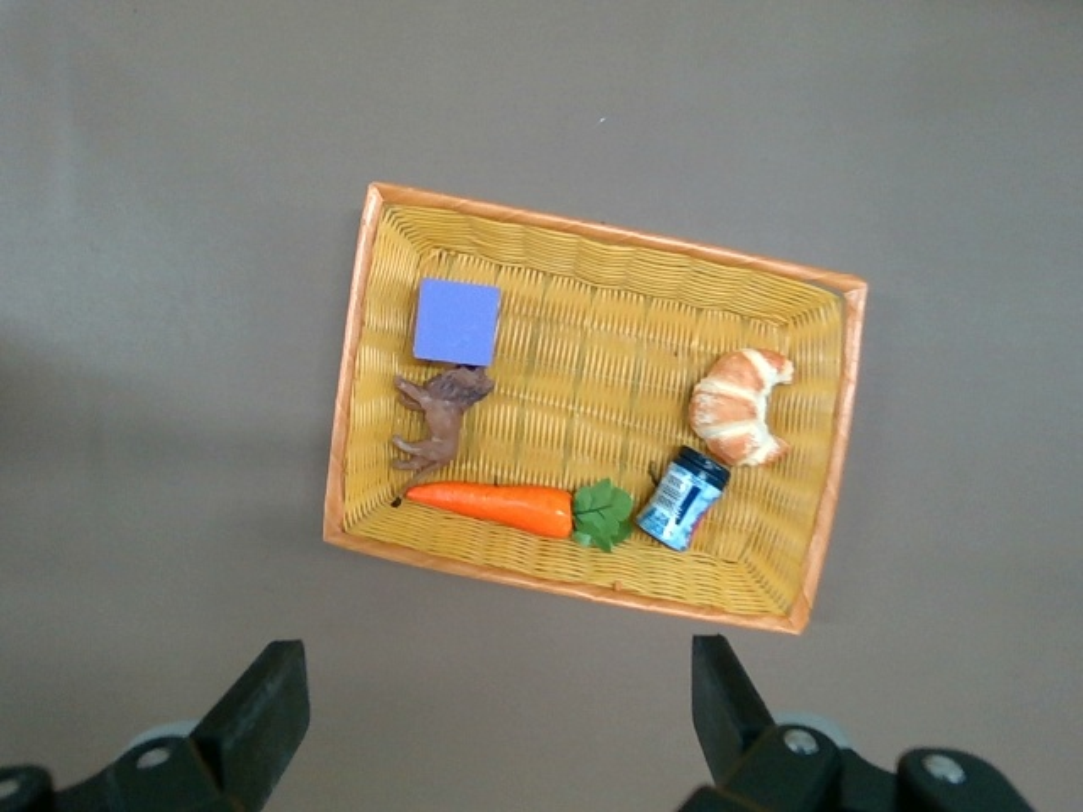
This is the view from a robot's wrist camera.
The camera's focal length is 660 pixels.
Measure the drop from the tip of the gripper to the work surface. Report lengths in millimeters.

402 millimeters

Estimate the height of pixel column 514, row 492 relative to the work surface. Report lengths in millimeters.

16 millimeters

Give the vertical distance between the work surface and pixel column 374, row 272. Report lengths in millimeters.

55 millimeters

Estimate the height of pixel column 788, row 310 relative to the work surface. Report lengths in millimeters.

21 millimeters

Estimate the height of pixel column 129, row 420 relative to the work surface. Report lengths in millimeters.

0 millimeters

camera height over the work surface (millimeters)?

563 millimeters

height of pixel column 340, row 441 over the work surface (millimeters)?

77 millimeters

